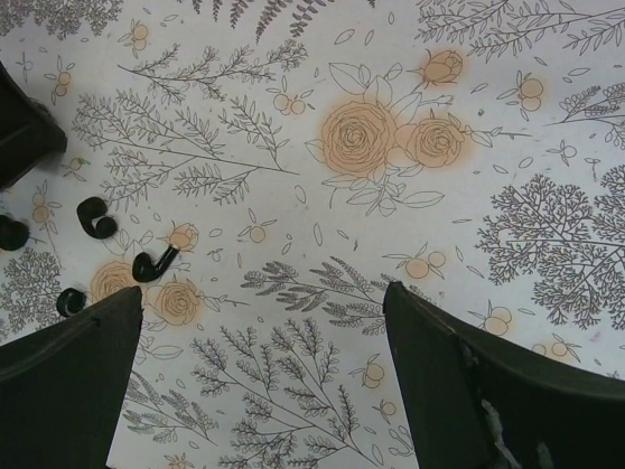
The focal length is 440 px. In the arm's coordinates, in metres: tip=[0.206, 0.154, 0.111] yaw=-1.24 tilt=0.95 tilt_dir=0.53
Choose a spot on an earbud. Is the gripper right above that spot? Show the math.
Earbud: at (93, 207)
Going straight down, the gripper lands at: (312, 282)
Gap right in the image ≈ -0.135 m
Gap up in the image ≈ 0.044 m
Image right, in the arm's axes = (cos(yaw), sin(yaw)) = (cos(-1.24), sin(-1.24)) = (0.325, -0.946)
Image up, in the arm's axes = (-sin(yaw), cos(yaw)) = (0.946, 0.325)
Move = gap right × image right + gap up × image up = -0.135 × (0.325, -0.946) + 0.044 × (0.946, 0.325) = (-0.002, 0.142) m
Target = tip + move = (0.206, 0.154) + (-0.002, 0.142) = (0.204, 0.296) m
Distance to move = √((-0.002)² + 0.142²) = 0.142 m
Lined up (within 0.02 m)? 0.142 ≥ 0.02, so no
